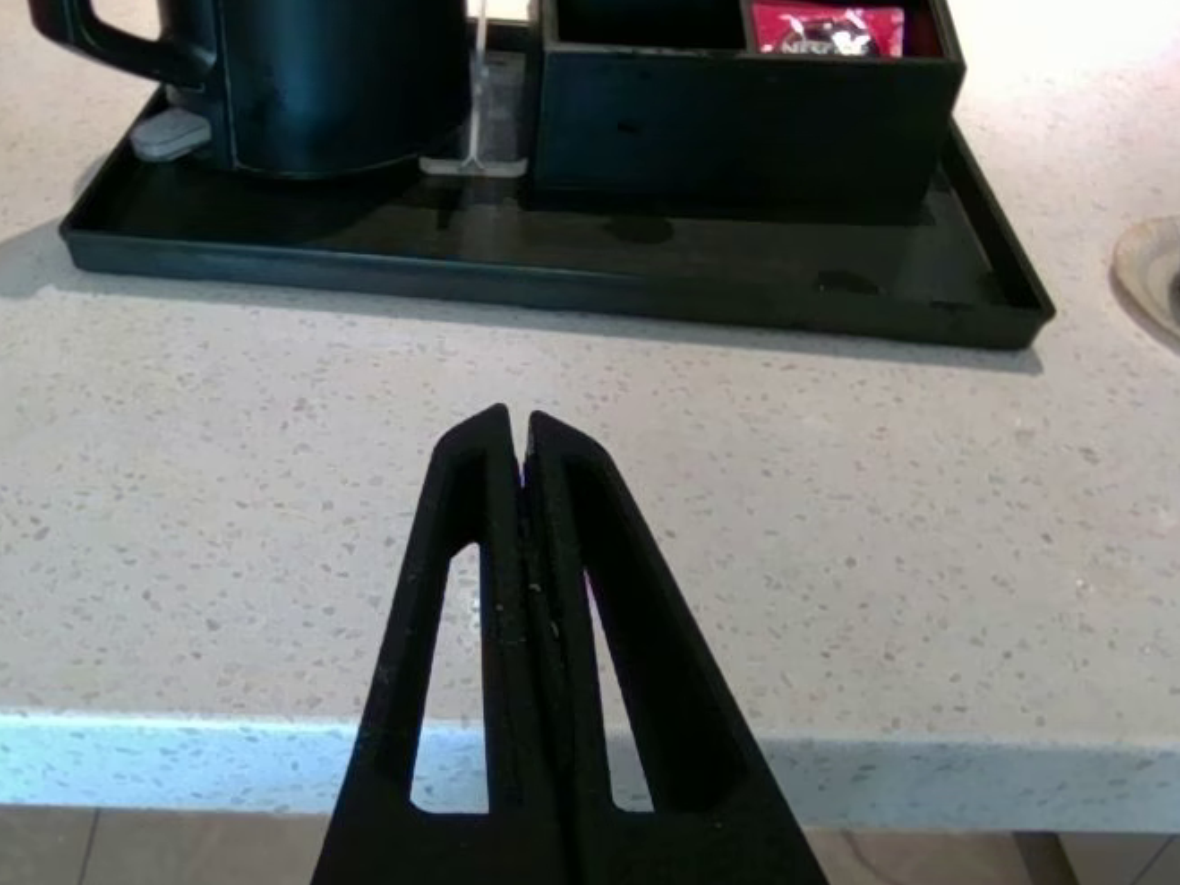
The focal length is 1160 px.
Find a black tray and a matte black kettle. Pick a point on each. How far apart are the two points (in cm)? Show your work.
Black tray: at (923, 276), depth ≈ 44.7 cm
Matte black kettle: at (310, 47), depth ≈ 44.7 cm
Difference across the image ≈ 25.4 cm
Depth difference = 44.7 - 44.7 = 0.0 cm
Distance = √(difference across the image² + depth difference²) = √(25.4² + 0.0²) = 25.4 cm
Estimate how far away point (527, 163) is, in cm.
49.3
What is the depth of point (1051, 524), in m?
0.35
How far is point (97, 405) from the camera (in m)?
0.38
